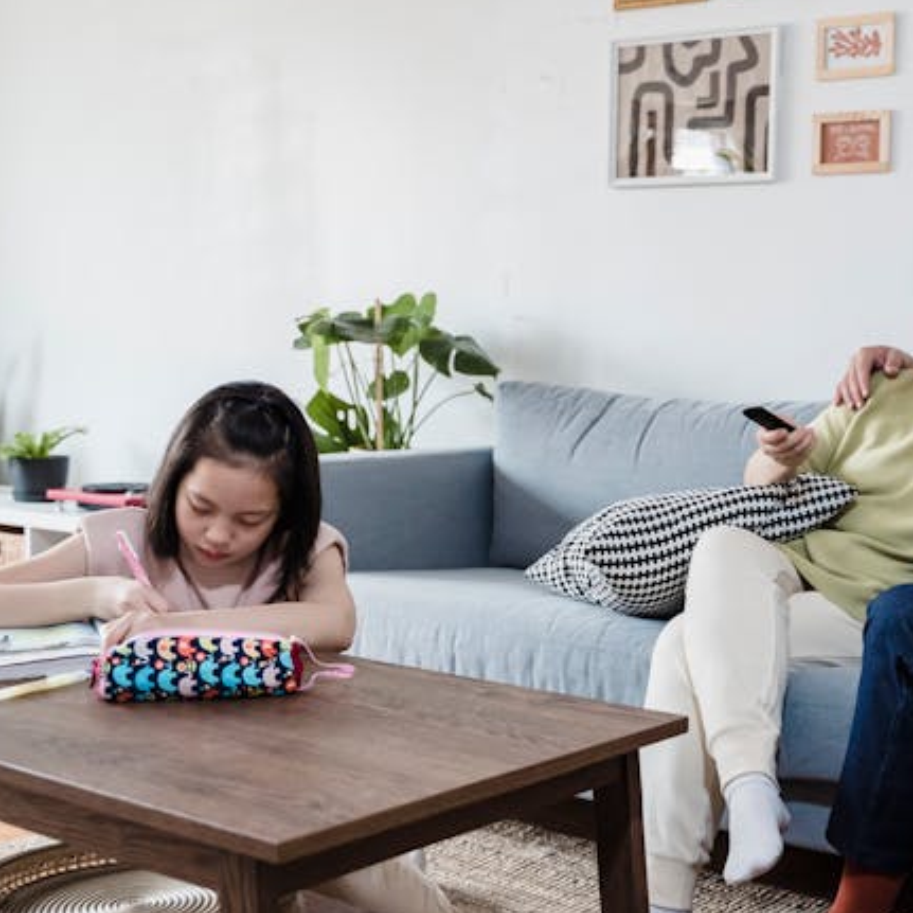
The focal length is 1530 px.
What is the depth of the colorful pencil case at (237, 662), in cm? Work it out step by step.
Opposite edges: (89, 677), (353, 669)
Physical size ≈ 27.7 cm
Apparent size = sqrt((353 - 89)^2 + (677 - 669)^2) = 264 px
Distance from the camera = focal length * physical size / apparent size = 1530 * 27.7 / 264 = 160.5 cm
